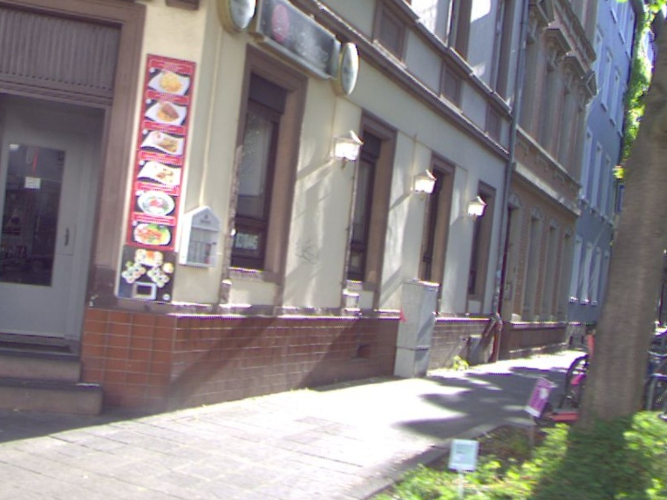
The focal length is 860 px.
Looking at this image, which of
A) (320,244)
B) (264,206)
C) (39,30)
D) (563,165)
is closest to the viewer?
(39,30)

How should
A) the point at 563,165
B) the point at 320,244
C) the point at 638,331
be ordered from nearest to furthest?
the point at 638,331 < the point at 320,244 < the point at 563,165

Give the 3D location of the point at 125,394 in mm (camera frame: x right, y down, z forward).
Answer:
(-1809, 1214, 7335)

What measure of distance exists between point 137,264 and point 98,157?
184 cm

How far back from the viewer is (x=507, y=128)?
18.7 metres

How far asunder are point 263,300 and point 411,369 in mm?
4422

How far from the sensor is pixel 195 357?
7852mm

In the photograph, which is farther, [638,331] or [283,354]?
[283,354]

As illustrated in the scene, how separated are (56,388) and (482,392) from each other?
24.2ft

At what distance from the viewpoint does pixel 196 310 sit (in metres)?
7.95

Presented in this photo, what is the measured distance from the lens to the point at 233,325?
8420 millimetres

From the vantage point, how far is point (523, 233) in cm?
2101

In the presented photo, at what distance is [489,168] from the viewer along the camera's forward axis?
17.6 meters

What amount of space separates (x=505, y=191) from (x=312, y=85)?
9.87 m

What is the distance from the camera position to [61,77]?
7.32 meters

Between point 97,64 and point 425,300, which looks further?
point 425,300

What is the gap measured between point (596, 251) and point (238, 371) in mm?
26366

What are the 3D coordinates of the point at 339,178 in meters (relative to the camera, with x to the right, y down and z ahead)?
(0.06, -0.86, 10.82)

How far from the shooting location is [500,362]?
19.4 metres

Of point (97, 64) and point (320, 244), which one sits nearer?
point (97, 64)

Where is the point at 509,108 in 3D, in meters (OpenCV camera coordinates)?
(3.53, -2.79, 18.31)

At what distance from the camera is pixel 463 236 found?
642 inches

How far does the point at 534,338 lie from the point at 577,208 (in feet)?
19.5
